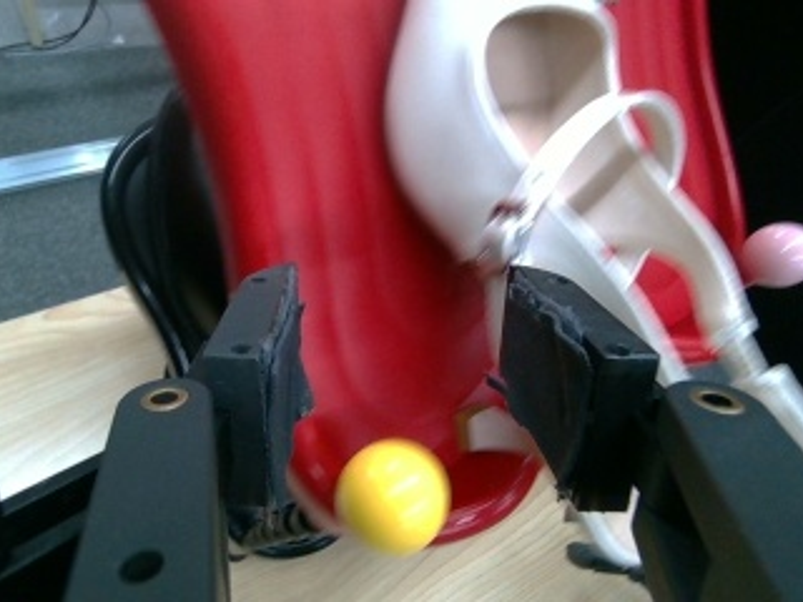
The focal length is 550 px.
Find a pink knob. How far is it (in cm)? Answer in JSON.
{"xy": [781, 247], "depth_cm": 26.3}
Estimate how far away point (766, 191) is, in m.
1.052
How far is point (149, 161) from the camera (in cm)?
32.1
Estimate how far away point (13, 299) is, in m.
1.100
